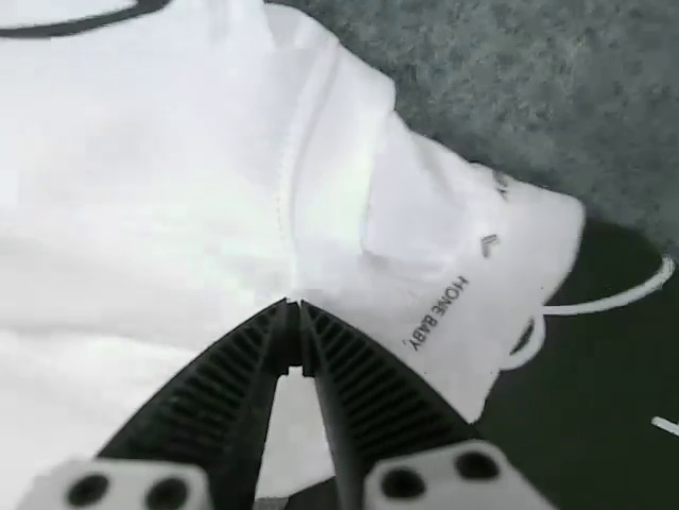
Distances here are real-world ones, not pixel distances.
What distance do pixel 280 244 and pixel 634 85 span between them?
0.11m

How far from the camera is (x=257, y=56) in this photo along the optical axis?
119mm

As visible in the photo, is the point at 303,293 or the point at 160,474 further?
the point at 303,293

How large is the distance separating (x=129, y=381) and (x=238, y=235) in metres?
0.05

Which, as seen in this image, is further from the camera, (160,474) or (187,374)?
(187,374)

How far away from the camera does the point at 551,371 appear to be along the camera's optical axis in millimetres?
145

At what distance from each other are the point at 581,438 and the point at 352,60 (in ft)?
0.44

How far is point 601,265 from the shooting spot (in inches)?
5.43

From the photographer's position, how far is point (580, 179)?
0.475 ft

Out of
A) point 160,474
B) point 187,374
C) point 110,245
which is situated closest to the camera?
point 160,474

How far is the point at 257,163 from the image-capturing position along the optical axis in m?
0.12

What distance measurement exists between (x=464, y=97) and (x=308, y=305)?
0.07 metres

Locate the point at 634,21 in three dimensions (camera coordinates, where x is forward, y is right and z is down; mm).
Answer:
(132, 83, -62)

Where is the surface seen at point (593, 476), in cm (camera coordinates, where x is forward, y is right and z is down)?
(15.7, 8.5, 7.4)

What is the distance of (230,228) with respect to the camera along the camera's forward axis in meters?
0.13

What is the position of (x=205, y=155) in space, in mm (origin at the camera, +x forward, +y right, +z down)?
(123, -33, -24)

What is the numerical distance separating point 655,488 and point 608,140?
11.7 centimetres

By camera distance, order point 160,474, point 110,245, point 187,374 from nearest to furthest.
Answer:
point 160,474, point 187,374, point 110,245

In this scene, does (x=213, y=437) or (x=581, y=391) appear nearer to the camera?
(x=213, y=437)

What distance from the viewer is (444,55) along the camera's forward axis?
0.13m

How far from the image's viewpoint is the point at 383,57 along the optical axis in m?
0.13

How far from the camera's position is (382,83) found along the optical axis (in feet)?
0.40

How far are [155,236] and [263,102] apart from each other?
0.146 feet
